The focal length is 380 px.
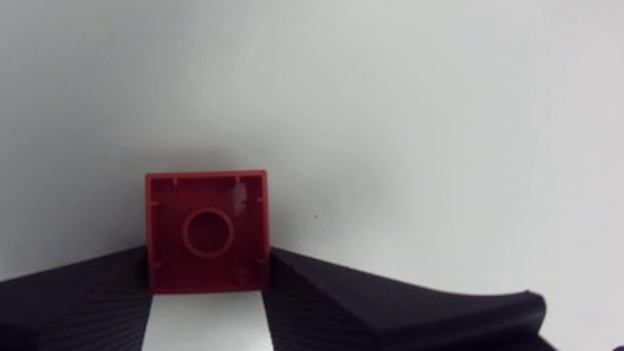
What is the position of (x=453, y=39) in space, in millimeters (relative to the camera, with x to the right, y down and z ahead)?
(65, -57, 154)

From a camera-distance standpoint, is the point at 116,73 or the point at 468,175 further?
the point at 468,175

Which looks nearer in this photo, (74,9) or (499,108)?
(74,9)

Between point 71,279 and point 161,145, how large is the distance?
0.07 meters

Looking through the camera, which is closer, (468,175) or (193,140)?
(193,140)

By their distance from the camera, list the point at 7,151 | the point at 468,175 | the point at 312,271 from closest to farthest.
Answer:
the point at 312,271 → the point at 7,151 → the point at 468,175

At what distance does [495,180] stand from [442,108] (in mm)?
40

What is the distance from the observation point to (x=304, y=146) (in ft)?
0.42

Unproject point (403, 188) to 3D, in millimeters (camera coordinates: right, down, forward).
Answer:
(34, 5, 138)

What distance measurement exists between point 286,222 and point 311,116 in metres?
0.04

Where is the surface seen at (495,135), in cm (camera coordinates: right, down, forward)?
(8.3, -1.6, 15.5)

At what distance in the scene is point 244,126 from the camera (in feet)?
0.40

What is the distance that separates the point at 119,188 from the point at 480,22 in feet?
0.56

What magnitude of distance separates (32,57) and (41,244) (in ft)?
0.22

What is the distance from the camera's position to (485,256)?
14.8 cm

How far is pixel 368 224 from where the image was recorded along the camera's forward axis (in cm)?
13.3

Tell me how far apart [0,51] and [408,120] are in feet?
0.51

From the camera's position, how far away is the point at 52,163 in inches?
4.07

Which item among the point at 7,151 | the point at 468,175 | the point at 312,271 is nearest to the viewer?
the point at 312,271

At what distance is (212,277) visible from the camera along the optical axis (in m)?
0.09

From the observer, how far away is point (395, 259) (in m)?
0.14

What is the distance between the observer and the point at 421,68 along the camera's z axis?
14.6 cm

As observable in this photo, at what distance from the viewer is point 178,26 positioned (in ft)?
0.39
